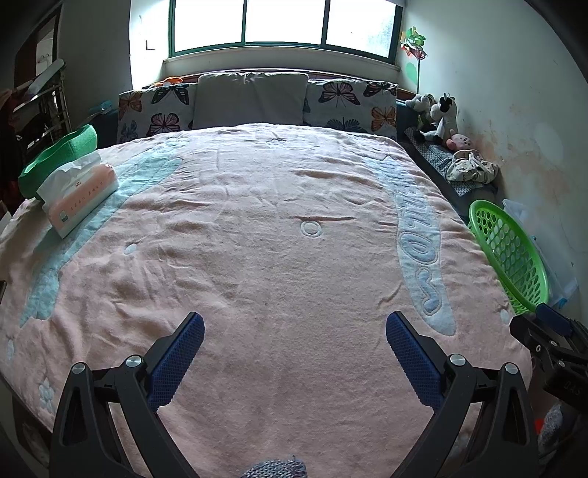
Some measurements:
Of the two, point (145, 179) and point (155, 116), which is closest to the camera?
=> point (145, 179)
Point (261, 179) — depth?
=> 34.1 centimetres
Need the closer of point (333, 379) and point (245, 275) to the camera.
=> point (333, 379)
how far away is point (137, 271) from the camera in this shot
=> 20.8 centimetres
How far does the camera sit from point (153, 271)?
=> 21.1 centimetres
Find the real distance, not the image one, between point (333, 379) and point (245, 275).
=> 12.7 centimetres
